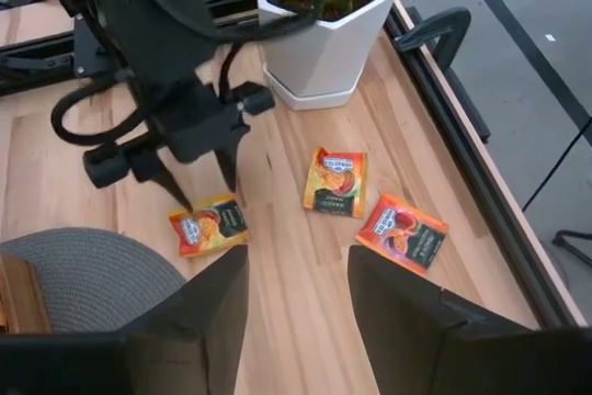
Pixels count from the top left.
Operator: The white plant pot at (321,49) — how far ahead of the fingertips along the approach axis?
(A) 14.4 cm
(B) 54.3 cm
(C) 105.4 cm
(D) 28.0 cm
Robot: (D)
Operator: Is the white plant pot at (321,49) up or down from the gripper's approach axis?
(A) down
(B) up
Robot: (B)
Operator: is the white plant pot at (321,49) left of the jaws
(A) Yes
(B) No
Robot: (B)
